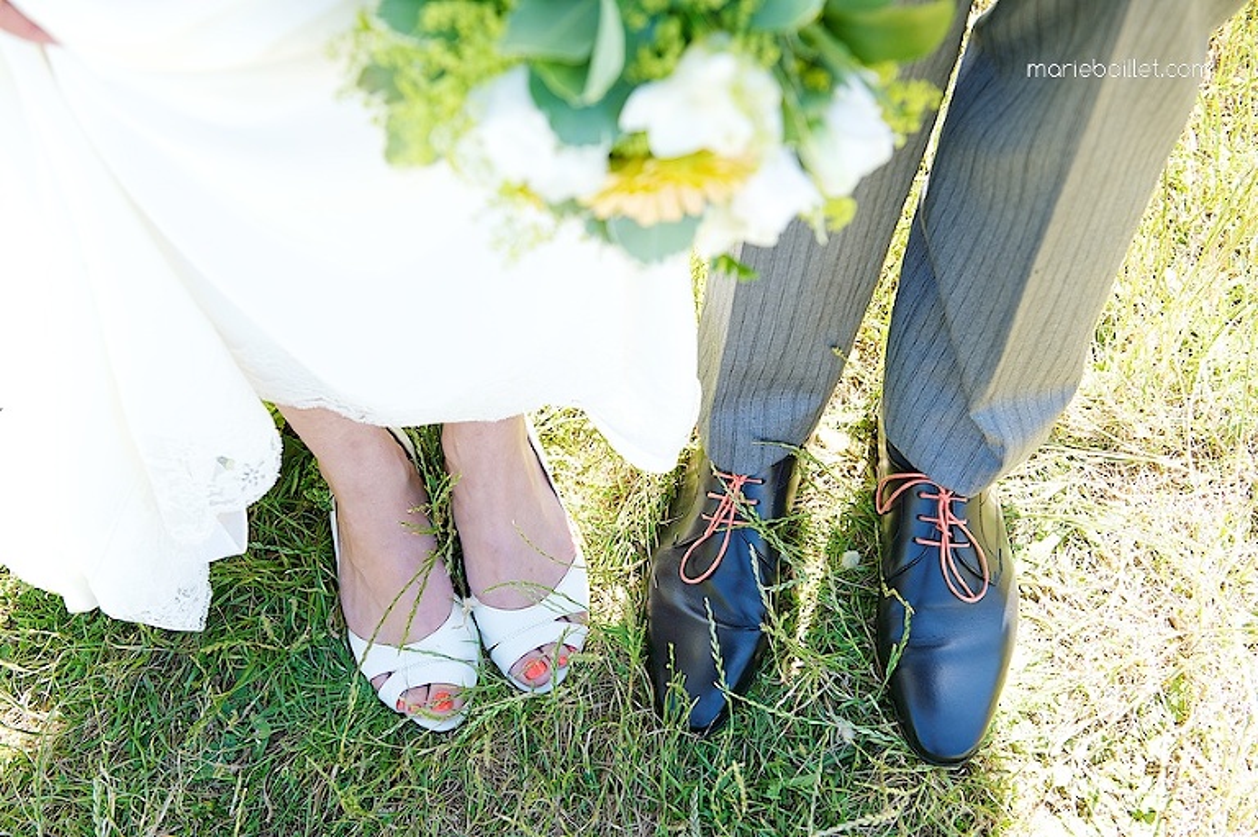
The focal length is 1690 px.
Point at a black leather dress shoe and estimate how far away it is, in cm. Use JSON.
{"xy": [942, 608], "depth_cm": 115.5}
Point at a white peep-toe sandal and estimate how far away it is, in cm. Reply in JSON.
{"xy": [421, 654], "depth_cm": 116.6}
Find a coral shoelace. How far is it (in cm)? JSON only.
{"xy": [944, 531], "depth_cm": 115.6}
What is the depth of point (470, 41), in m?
0.718
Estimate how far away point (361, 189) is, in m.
0.865
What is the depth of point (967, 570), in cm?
116.0
